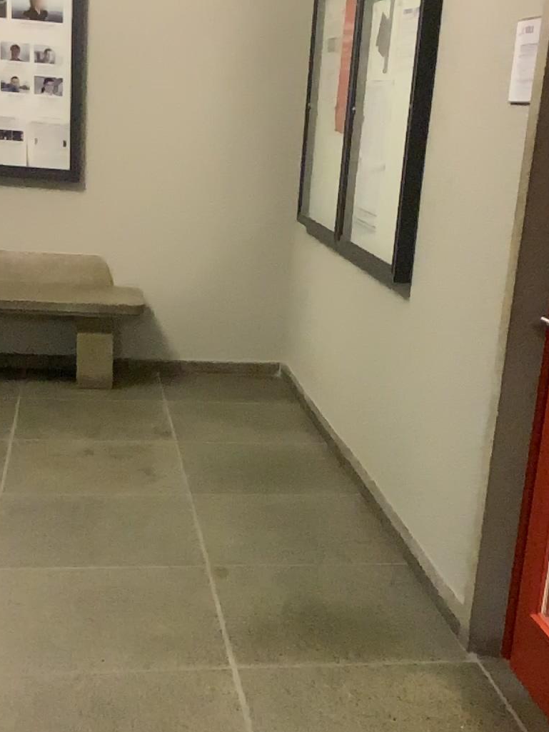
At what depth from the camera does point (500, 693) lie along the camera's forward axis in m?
2.93

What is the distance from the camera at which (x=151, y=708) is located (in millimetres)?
2753

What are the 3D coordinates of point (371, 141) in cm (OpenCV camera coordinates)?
(39, -89, 454)

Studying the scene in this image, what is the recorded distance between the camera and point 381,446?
4249 mm

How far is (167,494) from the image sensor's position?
13.9ft

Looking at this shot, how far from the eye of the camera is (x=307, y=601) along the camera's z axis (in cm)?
341

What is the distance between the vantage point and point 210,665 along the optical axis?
117 inches

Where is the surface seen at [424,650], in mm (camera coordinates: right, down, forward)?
(427, 809, 3156)

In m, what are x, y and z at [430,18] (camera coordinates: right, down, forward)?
(0.52, -1.16, 3.84)

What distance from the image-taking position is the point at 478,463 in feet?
10.3

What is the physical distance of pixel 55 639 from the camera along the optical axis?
3070 mm

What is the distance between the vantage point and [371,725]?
2739mm
